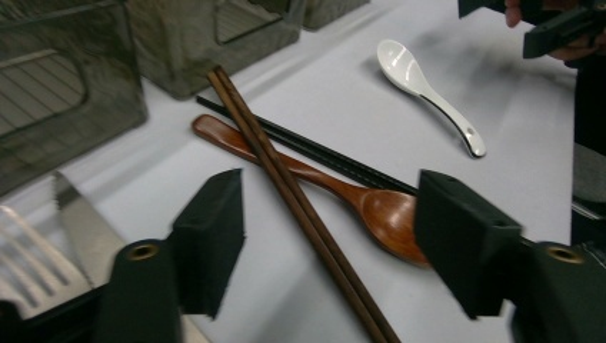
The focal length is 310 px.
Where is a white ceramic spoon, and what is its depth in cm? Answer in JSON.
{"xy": [400, 67], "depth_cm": 28.2}
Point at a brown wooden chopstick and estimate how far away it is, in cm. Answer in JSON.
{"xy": [350, 285], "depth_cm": 14.9}
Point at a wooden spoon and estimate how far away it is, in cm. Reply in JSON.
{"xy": [383, 207], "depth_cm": 17.8}
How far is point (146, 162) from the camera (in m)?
0.182
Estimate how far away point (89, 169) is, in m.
0.172
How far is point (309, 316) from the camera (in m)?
0.143
